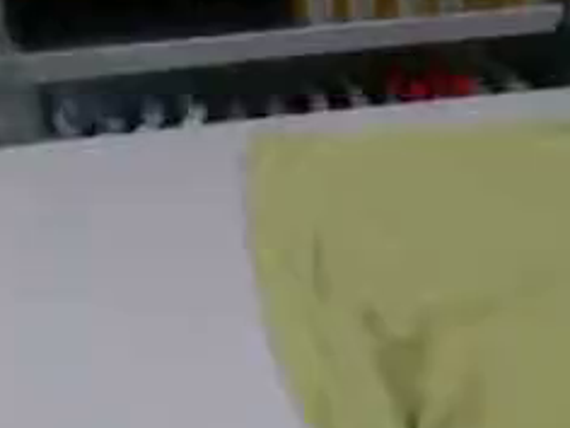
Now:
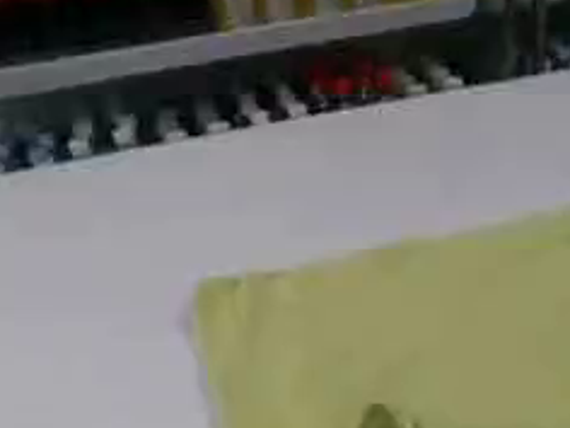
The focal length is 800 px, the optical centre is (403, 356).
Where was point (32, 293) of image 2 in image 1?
[76, 259]
